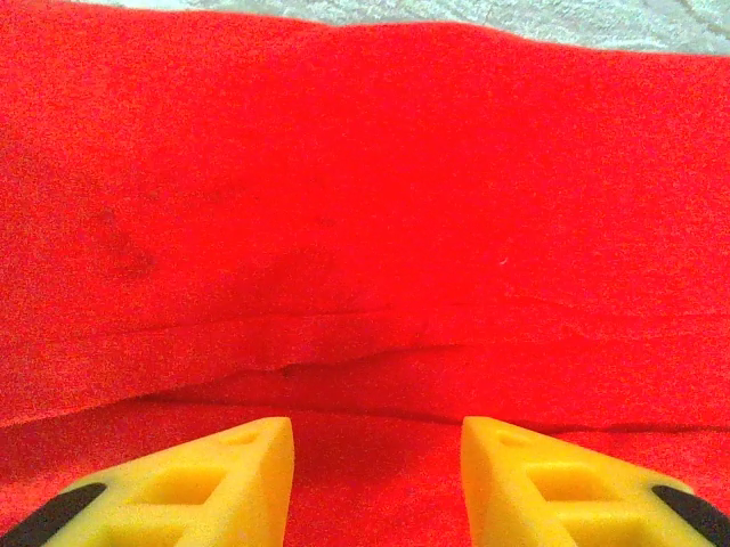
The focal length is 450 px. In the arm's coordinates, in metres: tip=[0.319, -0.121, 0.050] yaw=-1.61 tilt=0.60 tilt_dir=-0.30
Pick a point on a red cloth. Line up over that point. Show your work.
Red cloth: at (419, 227)
Going straight down, the gripper lands at: (355, 414)
Offset right in the picture ~ 0.018 m
Offset up in the picture ~ 0.053 m
Picture right, in the arm's axes = (cos(yaw), sin(yaw)) = (cos(-1.61), sin(-1.61)) = (-0.039, -0.999)
Picture up, in the arm's axes = (-sin(yaw), cos(yaw)) = (0.999, -0.039)
Move = offset right * picture right + offset up * picture up = 0.018 * (-0.039, -0.999) + 0.053 * (0.999, -0.039) = (0.052, -0.020) m
Target = tip + move = (0.319, -0.121) + (0.052, -0.020) = (0.371, -0.141) m
Distance to move = sqrt(0.052**2 + (-0.020)**2) = 0.056 m
Lined up already (within 0.02 m)? 0.056 >= 0.02, so no
